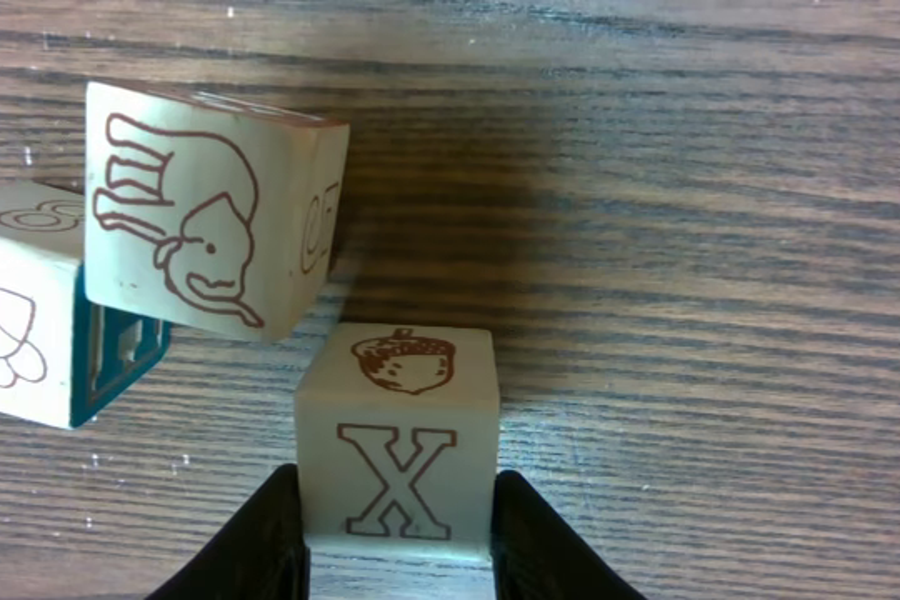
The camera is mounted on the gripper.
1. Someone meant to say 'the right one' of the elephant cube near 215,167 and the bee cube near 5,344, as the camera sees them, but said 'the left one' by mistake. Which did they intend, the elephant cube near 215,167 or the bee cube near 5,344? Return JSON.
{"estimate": "the elephant cube"}
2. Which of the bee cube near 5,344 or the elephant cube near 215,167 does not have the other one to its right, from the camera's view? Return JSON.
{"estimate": "the elephant cube"}
